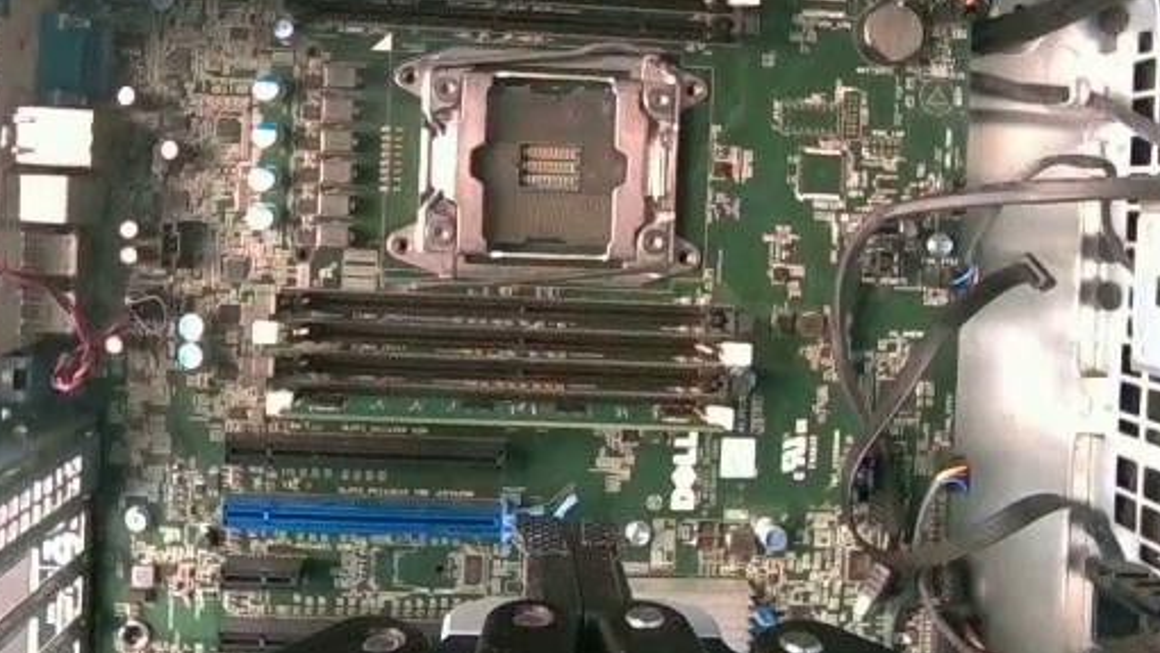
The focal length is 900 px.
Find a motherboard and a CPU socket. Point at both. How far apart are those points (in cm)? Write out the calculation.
Motherboard: pixel (492, 178), depth ≈ 29.7 cm
CPU socket: pixel (547, 149), depth ≈ 29.9 cm
Gap in the image plane ≈ 2.1 cm
Depth gap = 29.9 − 29.7 = 0.2 cm
Total distance = √(gap in the image plane² + depth gap²) = √(2.1² + 0.2²) = 2.1 cm
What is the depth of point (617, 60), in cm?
30.0
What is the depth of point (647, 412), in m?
0.299
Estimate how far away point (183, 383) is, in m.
0.296
